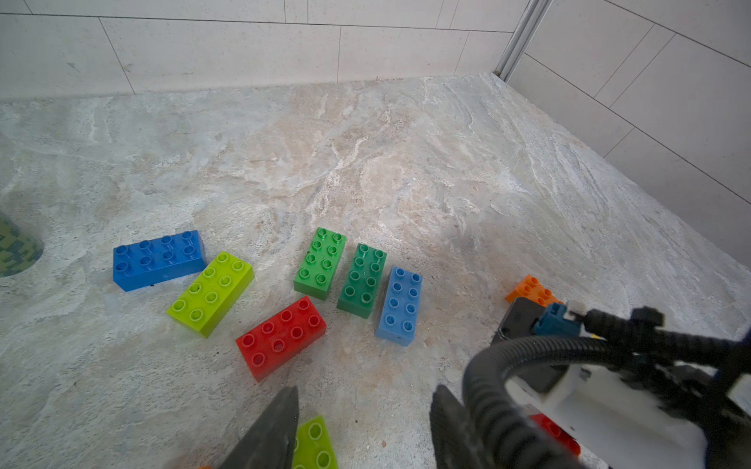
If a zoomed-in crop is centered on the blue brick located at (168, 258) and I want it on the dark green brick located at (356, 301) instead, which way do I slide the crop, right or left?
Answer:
Right.
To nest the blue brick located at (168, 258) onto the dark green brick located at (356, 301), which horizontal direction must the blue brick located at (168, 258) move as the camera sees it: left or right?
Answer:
Right.
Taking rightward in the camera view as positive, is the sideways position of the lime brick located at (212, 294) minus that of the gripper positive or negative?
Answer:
Negative.
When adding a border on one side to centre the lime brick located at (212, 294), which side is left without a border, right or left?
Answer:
Right.
